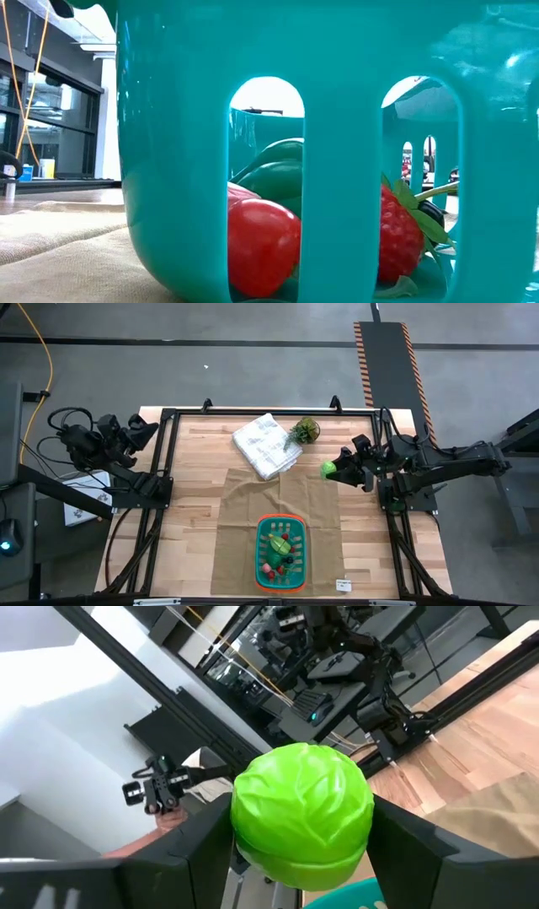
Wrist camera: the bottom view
closer one? the round green cabbage at <304, 815> / the surface at <456, 731>
The round green cabbage at <304, 815>.
What distance is there between the surface at <28, 683> and the round green cabbage at <304, 815>? Answer in feet.
12.0 ft.
farther from camera: the surface at <183, 673> or the surface at <311, 631>?
The surface at <183, 673>.
Find the real distance, not the image one, between the surface at <55, 670> and the surface at <311, 631>. Answer in feet.
11.4 ft.
Compute the depth of the surface at <381, 699> in camera coordinates. Answer in feet.
2.1 ft.
how far away is the surface at <18, 841> from the surface at <456, 731>
Answer in feet.
13.2 ft.
What's the range from the camera to the surface at <28, 683>? Answer in feet.
8.8 ft.
Report the depth value at the surface at <55, 670>. Answer in feet.
9.5 ft.
